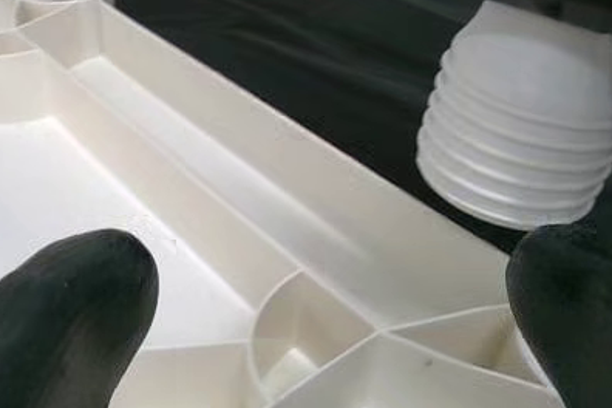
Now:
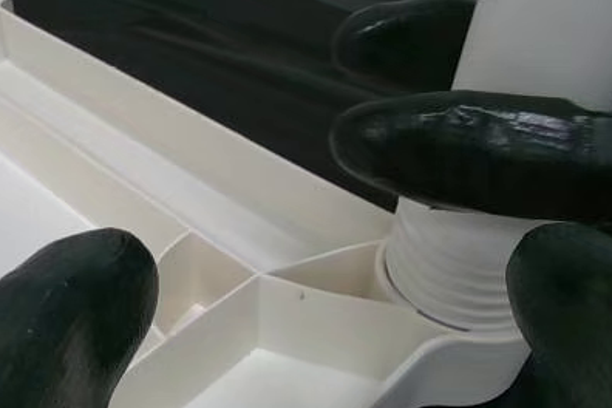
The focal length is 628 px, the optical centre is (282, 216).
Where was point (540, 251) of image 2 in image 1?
on the gripper
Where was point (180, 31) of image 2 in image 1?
[281, 38]
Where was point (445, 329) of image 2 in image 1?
out of view
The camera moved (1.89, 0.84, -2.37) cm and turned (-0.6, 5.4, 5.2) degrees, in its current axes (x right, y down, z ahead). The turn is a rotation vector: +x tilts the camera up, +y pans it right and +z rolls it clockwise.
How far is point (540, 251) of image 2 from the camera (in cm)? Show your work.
Match in image 1: it moves with the camera, so can't triangulate
Depth by eye ≈ 9.3 cm
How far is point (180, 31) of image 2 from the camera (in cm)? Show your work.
Match in image 1: (281, 38)
Lens distortion: small
Corrected for the turn = (281, 38) rotated by (0.6, -5.4, -5.2) degrees = (205, 33)
Parallax in x = 205 - 180 = 25 px
Pixels from centre = 205 - 282 = -77 px
Depth = (focal length · move right - pixels from centre · move ahead) / parallax = (628 · 1.89 - (-77) · (-2.37)) / 25 = (1186.92 - 182.49) / 25 = 1004.43 / 25 = 40.2 cm
